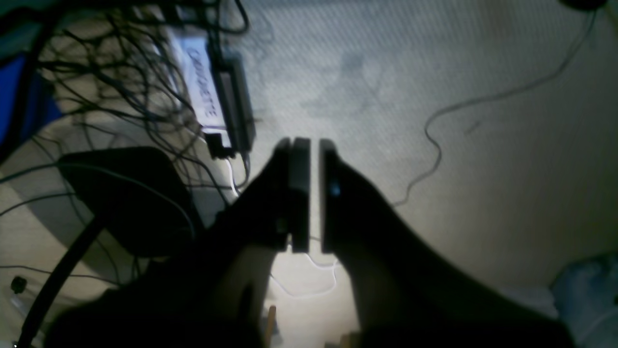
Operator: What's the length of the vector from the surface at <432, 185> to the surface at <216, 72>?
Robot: 0.66m
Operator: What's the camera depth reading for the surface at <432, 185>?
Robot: 0.79m
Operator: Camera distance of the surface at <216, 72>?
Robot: 0.53m
